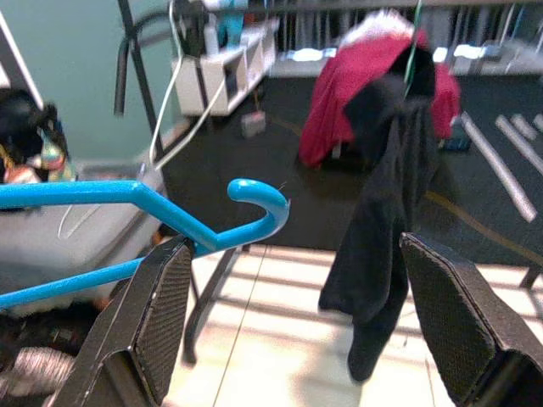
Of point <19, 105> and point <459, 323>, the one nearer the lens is point <459, 323>.
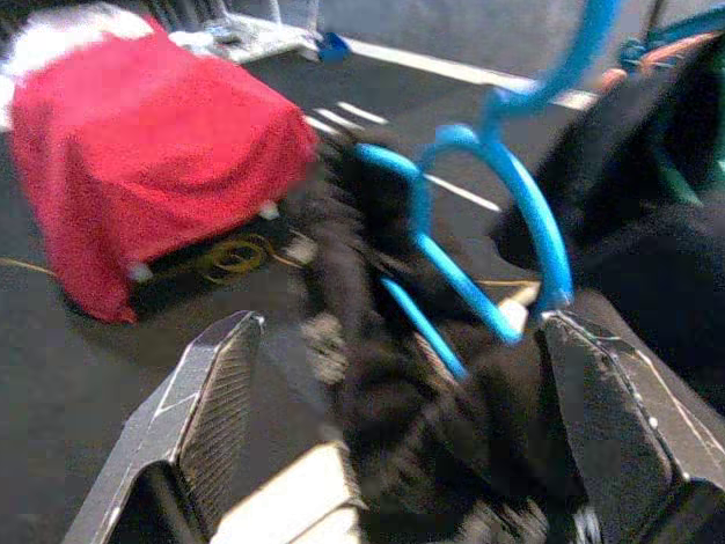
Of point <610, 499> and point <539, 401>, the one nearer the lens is point <610, 499>.
